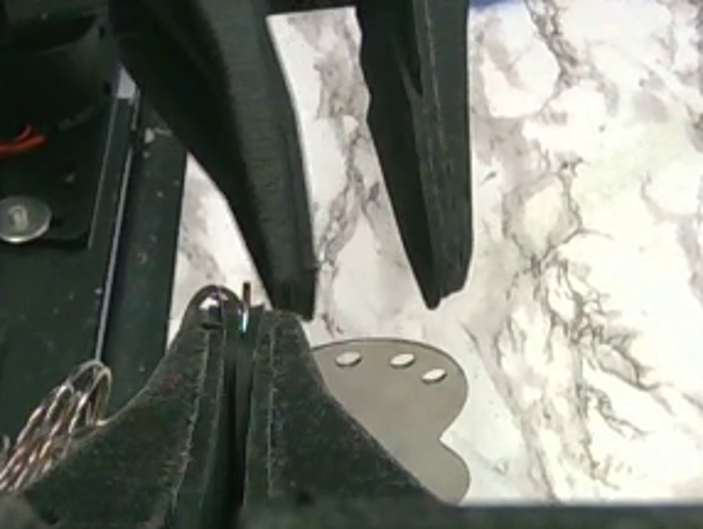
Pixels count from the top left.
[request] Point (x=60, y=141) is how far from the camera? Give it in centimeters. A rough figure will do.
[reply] About 50 cm.
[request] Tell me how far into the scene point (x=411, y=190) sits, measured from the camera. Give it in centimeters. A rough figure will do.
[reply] About 16 cm.
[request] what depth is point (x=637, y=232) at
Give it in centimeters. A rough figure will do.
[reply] About 52 cm.
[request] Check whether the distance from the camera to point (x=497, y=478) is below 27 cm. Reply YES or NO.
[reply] NO.
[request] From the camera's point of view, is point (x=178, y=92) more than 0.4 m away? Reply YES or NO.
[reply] NO.
